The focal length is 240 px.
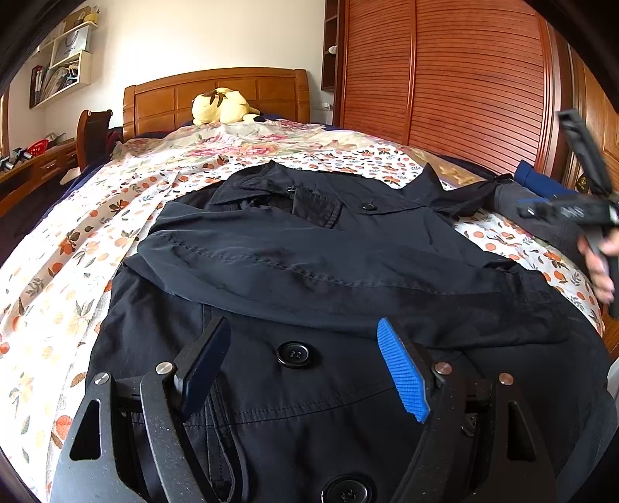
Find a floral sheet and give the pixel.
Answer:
(77, 251)

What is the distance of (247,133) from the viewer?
1151mm

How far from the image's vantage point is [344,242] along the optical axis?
266 millimetres

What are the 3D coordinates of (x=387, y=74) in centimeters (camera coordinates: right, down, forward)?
(43.4, -96.9, 91.2)

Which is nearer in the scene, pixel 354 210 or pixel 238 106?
pixel 354 210

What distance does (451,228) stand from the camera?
30.0 cm

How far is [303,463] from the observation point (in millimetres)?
81

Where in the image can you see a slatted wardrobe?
(445, 76)

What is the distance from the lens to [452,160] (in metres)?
0.663

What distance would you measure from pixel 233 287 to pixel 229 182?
0.273m

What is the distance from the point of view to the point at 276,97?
4.740ft

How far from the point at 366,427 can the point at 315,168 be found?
22.36 inches

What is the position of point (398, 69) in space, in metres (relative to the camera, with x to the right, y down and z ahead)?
(0.465, -0.940, 0.827)

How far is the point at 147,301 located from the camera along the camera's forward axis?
0.165 meters

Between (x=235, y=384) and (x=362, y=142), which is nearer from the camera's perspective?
(x=235, y=384)

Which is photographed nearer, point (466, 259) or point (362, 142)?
point (466, 259)

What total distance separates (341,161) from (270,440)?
0.683m

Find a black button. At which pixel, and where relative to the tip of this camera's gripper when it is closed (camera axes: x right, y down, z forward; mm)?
(295, 353), offset (-5, 24, 10)

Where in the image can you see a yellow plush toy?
(222, 111)

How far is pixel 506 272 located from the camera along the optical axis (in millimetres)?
206

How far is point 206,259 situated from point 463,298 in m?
0.249

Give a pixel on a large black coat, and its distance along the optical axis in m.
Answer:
[310,251], 0.249 m
